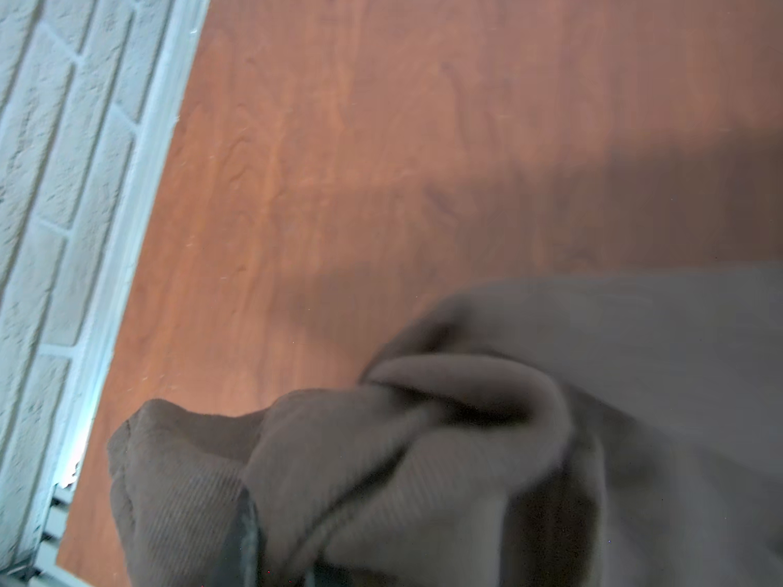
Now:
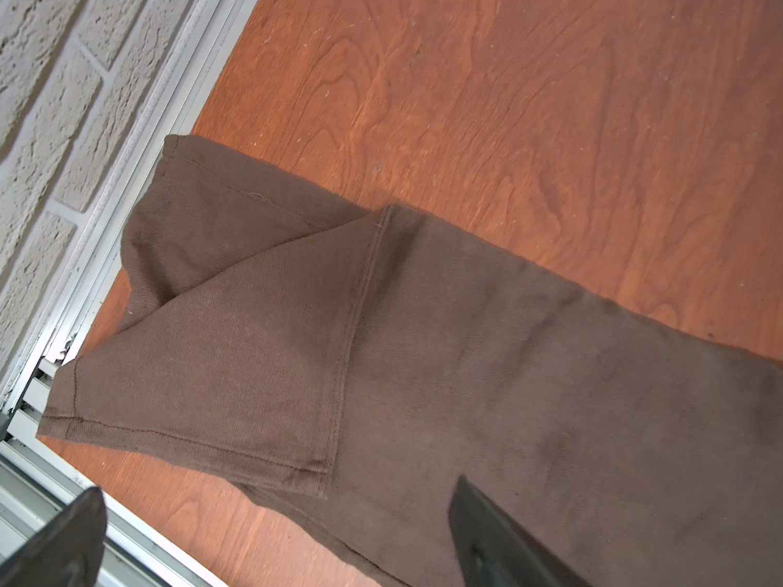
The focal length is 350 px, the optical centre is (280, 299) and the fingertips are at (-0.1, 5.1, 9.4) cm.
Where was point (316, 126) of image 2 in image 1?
[233, 214]
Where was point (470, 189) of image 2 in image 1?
[370, 219]
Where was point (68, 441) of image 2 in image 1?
[82, 559]
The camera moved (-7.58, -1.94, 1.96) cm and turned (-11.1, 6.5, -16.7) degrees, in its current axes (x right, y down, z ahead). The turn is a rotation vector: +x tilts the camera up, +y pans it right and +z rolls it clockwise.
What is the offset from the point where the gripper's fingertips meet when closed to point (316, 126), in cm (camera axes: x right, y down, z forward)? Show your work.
Match in image 1: (233, 214)
Lens distortion: small
Corrected for the turn = (233, 214) rotated by (11.1, -6.5, 16.7) degrees = (227, 119)
Disparity in x = 227 - 316 = -89 px
Pixels from centre = 227 - 280 = -53 px
Depth = (focal length * move right - pixels from centre * move ahead) / disparity = (350 * (-7.58) - (-53) * 1.96) / (-89) = (-2653 - (-103.88)) / (-89) = -2549.12 / (-89) = 28.6 cm
Right of the camera ≈ 2.9 cm
Down from the camera ≈ -13.3 cm
From the fingertips = (right, down, depth) - fingertips = (2.9, -13.3, 28.6) - (-0.1, 5.1, 9.4) = (3.0, -18.4, 19.2) cm
Between the fingers? no
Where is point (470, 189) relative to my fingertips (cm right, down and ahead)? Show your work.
Match in image 1: (370, 219)
Lens distortion: small
Corrected for the turn = (370, 219) rotated by (11.1, -6.5, 16.7) degrees = (363, 173)
Disparity in x = 363 - 470 = -107 px
Pixels from centre = 363 - 280 = 83 px
Depth = (focal length * move right - pixels from centre * move ahead) / disparity = (350 * (-7.58) - 83 * 1.96) / (-107) = (-2653 - 162.68) / (-107) = -2815.68 / (-107) = 26.3 cm
Right of the camera ≈ 14.3 cm
Down from the camera ≈ -7.8 cm
From the fingertips = (right, down, depth) - fingertips = (14.3, -7.8, 26.3) - (-0.1, 5.1, 9.4) = (14.4, -12.9, 16.9) cm
Between the fingers? no
